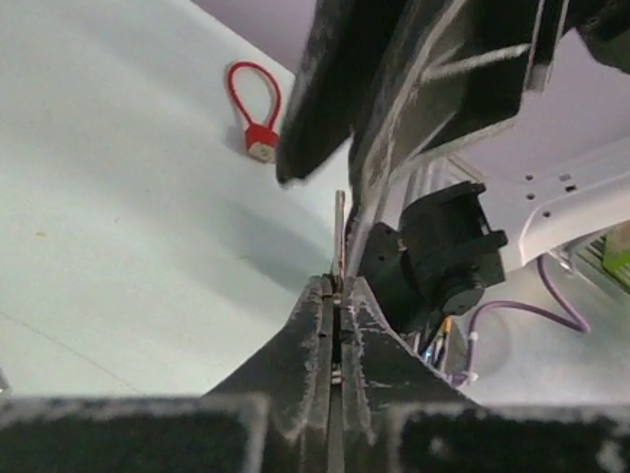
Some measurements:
Tell me which of point <103, 275> and point <441, 133> is more distant from the lens.
I'd go with point <103, 275>.
How far into the scene is point <237, 459>, counting from the camera in millimetres?
It's about 35 millimeters away.
Depth to point <244, 57>, please. Answer in millimetres.
Estimated at 686 millimeters.
Compute the depth of point <493, 372> in camera coordinates. Answer in millimetres.
It's about 615 millimeters away.
